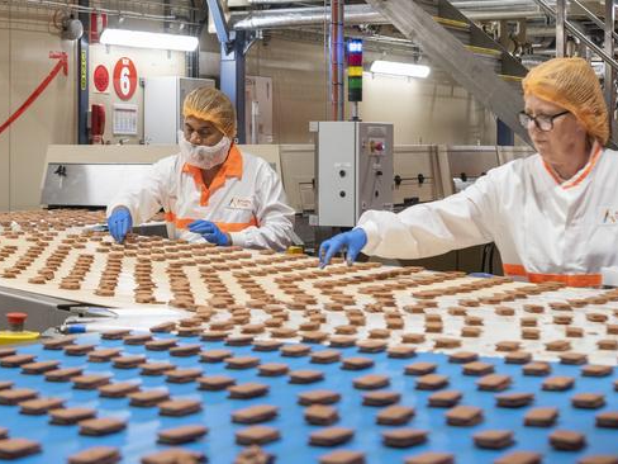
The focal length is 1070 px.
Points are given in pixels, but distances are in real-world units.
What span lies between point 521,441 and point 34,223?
4548 mm

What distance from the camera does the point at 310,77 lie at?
13.4 metres

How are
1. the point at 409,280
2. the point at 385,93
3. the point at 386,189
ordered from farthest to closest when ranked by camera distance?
the point at 385,93
the point at 386,189
the point at 409,280

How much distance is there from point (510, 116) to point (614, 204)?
227 cm

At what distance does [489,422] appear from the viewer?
5.14 feet

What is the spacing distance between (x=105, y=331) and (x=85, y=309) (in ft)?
0.97

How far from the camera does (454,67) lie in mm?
6153

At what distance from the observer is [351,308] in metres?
2.71

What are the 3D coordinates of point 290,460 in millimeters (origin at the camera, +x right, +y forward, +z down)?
(-24, 1378, 294)

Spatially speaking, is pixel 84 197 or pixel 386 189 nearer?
pixel 386 189

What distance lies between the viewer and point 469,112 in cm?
1712

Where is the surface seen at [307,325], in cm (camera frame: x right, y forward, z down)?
(0, 237, 21)

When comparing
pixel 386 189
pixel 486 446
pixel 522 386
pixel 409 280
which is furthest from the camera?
pixel 386 189

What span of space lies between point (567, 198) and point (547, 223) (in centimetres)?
12

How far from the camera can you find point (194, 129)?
513 centimetres

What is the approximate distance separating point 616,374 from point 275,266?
6.38 ft

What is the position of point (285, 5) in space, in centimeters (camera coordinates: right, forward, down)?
(-23, 1037, -219)

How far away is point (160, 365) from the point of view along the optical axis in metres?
1.95

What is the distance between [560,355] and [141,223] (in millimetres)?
3766

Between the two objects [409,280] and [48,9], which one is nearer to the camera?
[409,280]

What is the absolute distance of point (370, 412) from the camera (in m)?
1.63

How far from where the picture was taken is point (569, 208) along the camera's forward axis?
366cm

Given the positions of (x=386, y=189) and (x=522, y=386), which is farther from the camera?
(x=386, y=189)
